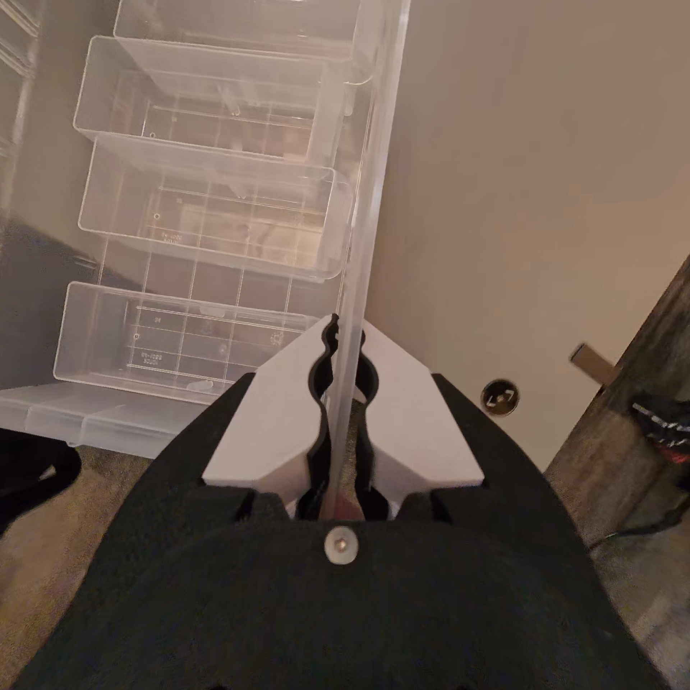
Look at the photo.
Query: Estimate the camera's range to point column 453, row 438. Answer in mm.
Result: 73
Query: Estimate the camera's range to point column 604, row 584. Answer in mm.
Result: 1081
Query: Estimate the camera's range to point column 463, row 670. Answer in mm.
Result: 38
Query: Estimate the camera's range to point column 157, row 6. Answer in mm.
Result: 188
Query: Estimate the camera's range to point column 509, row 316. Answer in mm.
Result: 251
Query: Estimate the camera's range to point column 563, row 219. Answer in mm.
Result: 242
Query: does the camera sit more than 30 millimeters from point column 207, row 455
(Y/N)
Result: Y
